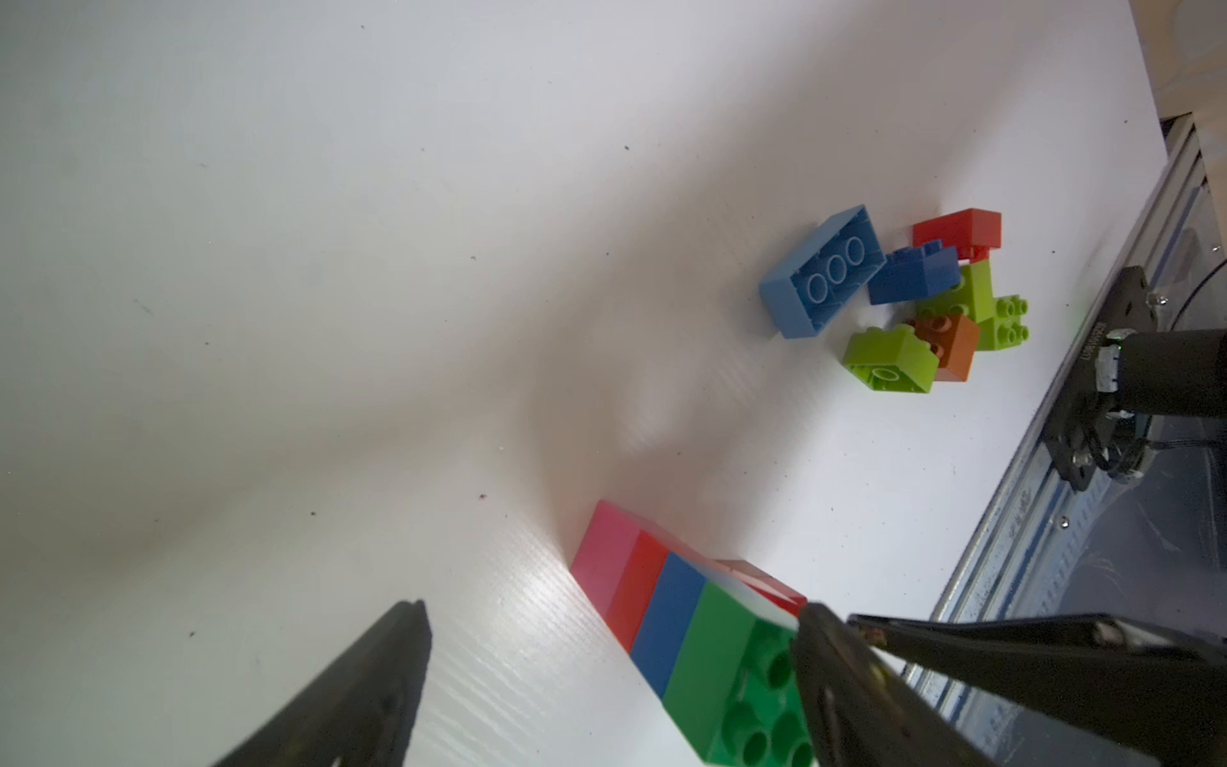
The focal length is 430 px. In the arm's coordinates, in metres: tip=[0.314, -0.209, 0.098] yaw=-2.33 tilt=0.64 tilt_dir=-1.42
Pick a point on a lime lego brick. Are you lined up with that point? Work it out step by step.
Lime lego brick: pixel (888, 358)
Where the gripper would land if lowered straight down: (525, 521)
Offset right in the picture: about 0.181 m
Offset up in the picture: about 0.064 m
Picture right, in the arm's axes = (cos(yaw), sin(yaw)) = (cos(-2.33), sin(-2.33)) = (-0.688, -0.725)
Picture up, in the arm's axes = (-sin(yaw), cos(yaw)) = (0.725, -0.688)
Move = offset right * picture right + offset up * picture up = 0.181 * (-0.688, -0.725) + 0.064 * (0.725, -0.688) = (-0.078, -0.175) m
Goal = tip + move = (0.314, -0.209) + (-0.078, -0.175) = (0.236, -0.384) m
Distance to move = sqrt((-0.078)^2 + (-0.175)^2) = 0.192 m
Lined up (within 0.02 m)? 0.192 >= 0.02, so no
